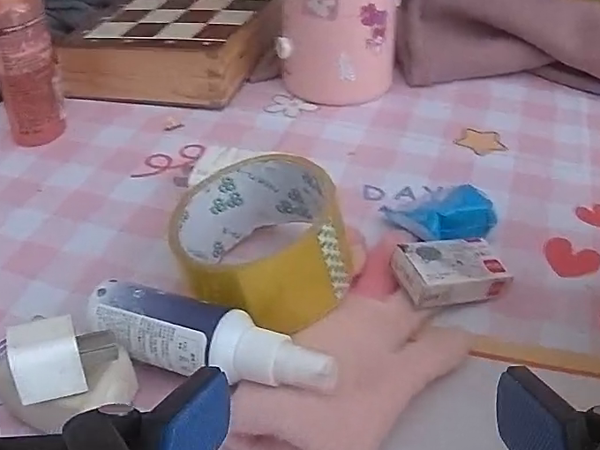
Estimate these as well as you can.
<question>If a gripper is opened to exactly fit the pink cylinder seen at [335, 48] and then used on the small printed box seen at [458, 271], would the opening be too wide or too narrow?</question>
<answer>Too wide.</answer>
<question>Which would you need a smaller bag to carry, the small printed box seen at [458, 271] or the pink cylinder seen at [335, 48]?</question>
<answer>The small printed box.</answer>
